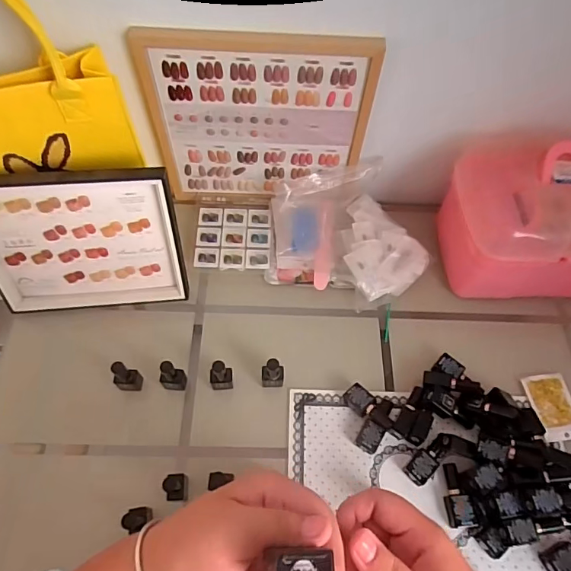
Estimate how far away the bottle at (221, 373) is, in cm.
64.6
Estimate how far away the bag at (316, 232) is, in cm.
76.7
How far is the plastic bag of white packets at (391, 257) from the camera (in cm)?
78.2
